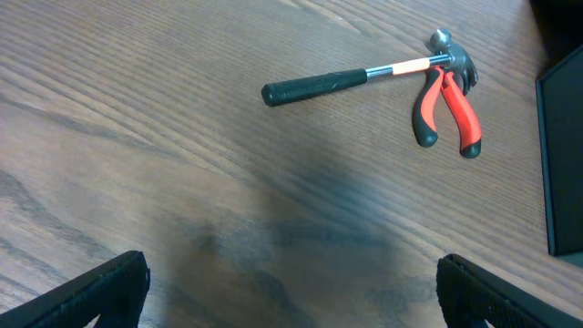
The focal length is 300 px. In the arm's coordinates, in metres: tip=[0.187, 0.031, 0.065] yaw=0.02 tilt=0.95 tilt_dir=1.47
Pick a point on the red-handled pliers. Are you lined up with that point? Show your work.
Red-handled pliers: pixel (440, 78)
Going straight down, the gripper lands at: (267, 289)
Error right in the picture ≈ 0.134 m
Error up in the picture ≈ 0.163 m
Picture right, in the arm's axes = (cos(yaw), sin(yaw)) = (cos(0.02), sin(0.02)) = (1.000, 0.020)
Picture up, in the arm's axes = (-sin(yaw), cos(yaw)) = (-0.020, 1.000)
Move = error right × picture right + error up × picture up = 0.134 × (1.000, 0.020) + 0.163 × (-0.020, 1.000) = (0.131, 0.166) m
Target = tip + move = (0.187, 0.031) + (0.131, 0.166) = (0.318, 0.197) m
Length of the move = √(0.131² + 0.166²) = 0.211 m
Lined up (within 0.02 m)? 0.211 ≥ 0.02, so no
